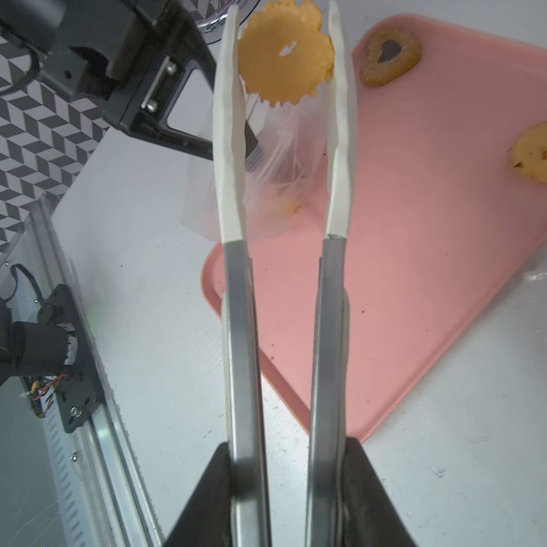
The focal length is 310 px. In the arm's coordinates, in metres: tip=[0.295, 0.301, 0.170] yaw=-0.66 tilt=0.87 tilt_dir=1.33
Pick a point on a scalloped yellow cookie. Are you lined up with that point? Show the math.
Scalloped yellow cookie: at (285, 51)
Spot straight below the gripper: (362, 421)
Error right in the image: about 0.012 m (measured parallel to the ground, though from here the point appears left of the landing spot)
Error up in the image: about 0.125 m
Image right, in the arm's axes = (cos(yaw), sin(yaw)) = (cos(-0.66), sin(-0.66)) = (0.790, -0.613)
Image up, in the arm's axes = (-sin(yaw), cos(yaw)) = (0.613, 0.790)
Move = error right * image right + error up * image up = 0.012 * (0.790, -0.613) + 0.125 * (0.613, 0.790) = (0.086, 0.091) m
Target = tip + move = (0.295, 0.301) + (0.086, 0.091) = (0.381, 0.392) m
Distance to move = sqrt(0.086^2 + 0.091^2) = 0.125 m
Lined up (within 0.02 m)? 0.125 >= 0.02, so no
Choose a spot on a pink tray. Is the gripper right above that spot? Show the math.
Pink tray: at (473, 265)
Spot straight below the gripper: (362, 421)
Error right in the image: about 0.084 m
Error up in the image: about 0.099 m
Image right, in the arm's axes = (cos(yaw), sin(yaw)) = (cos(-0.66), sin(-0.66)) = (0.790, -0.613)
Image up, in the arm's axes = (-sin(yaw), cos(yaw)) = (0.613, 0.790)
Move = error right * image right + error up * image up = 0.084 * (0.790, -0.613) + 0.099 * (0.613, 0.790) = (0.127, 0.027) m
Target = tip + move = (0.295, 0.301) + (0.127, 0.027) = (0.422, 0.328) m
Distance to move = sqrt(0.127^2 + 0.027^2) = 0.130 m
Lined up (within 0.02 m)? 0.130 >= 0.02, so no
